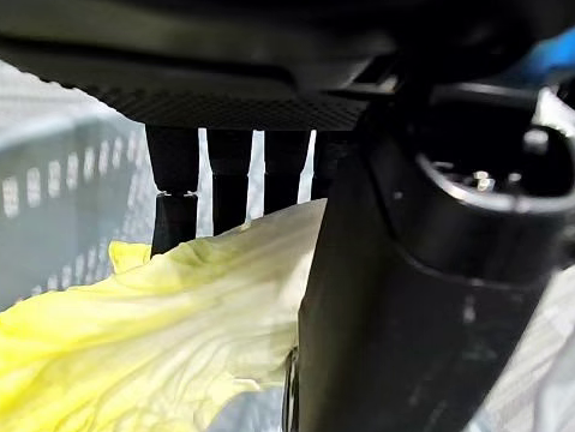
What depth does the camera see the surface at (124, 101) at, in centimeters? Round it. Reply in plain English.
From the lens, the surface at (124, 101) is about 7 centimeters away.
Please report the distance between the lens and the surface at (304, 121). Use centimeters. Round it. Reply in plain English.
The surface at (304, 121) lies at roughly 8 centimeters from the camera.
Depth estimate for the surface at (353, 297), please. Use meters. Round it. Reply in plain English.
From where the picture was taken, the surface at (353, 297) is about 0.06 meters away.
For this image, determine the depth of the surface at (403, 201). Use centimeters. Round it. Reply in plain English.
From the viewpoint of this photo, the surface at (403, 201) is 5 centimeters away.
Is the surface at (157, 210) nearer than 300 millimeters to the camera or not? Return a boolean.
true
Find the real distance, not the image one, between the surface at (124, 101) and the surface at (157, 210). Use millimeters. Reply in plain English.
The estimated distance from the surface at (157, 210) to the surface at (124, 101) is 68 millimeters.
